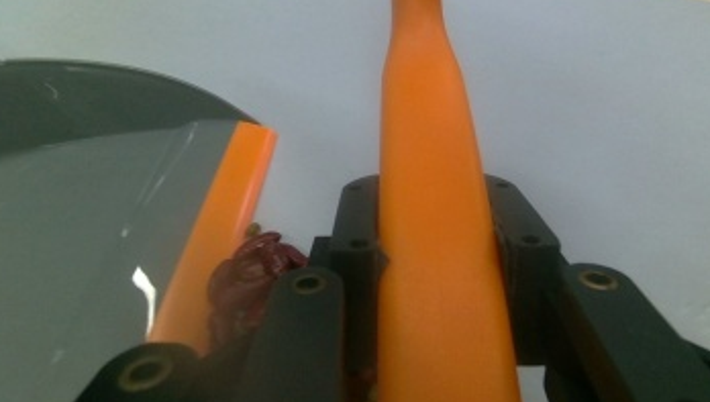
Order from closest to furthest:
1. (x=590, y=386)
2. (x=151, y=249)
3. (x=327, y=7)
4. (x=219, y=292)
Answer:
(x=590, y=386) < (x=219, y=292) < (x=151, y=249) < (x=327, y=7)

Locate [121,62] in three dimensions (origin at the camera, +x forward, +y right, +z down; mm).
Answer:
(236, -121, -73)

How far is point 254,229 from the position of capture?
0.17 m

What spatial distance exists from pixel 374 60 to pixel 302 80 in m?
0.04

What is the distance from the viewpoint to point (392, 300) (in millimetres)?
78

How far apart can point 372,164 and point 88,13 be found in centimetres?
20.8

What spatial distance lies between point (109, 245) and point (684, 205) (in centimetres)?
22.0

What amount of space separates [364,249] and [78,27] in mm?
262

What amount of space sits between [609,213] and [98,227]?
7.62 inches

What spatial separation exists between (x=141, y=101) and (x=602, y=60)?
0.770 feet

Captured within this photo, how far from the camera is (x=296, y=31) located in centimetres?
25.3

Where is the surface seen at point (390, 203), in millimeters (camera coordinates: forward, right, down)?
(93, 8, 0)

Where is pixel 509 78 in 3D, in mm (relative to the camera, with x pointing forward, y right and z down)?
(223, 80, -64)

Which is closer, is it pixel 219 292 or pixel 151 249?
pixel 219 292

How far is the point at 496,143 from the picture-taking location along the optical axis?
0.19 m

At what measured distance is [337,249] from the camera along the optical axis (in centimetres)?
8.0

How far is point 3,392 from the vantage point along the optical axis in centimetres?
13.4

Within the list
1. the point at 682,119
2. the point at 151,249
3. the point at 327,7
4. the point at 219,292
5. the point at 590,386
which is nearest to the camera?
the point at 590,386

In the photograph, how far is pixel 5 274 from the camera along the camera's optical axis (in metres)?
0.16

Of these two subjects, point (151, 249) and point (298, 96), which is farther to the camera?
point (298, 96)

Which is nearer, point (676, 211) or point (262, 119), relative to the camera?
point (676, 211)

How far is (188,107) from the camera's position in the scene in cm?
20.4

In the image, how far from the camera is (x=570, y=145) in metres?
0.19
